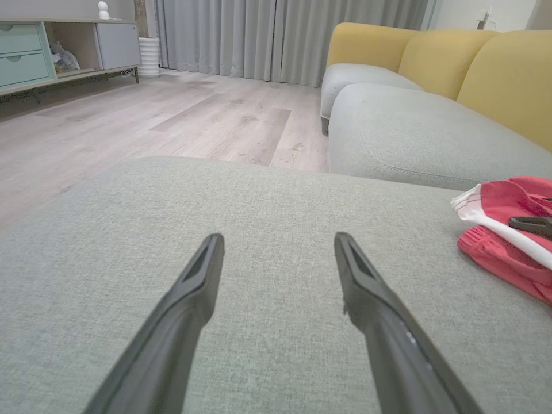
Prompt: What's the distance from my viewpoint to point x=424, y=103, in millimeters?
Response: 1048 millimetres

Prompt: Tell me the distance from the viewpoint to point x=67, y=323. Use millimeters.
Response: 171 millimetres

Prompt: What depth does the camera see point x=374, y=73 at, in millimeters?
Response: 1899 millimetres

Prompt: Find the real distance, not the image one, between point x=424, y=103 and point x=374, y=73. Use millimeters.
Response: 996 millimetres

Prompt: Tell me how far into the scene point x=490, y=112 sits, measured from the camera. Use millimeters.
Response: 1112 millimetres

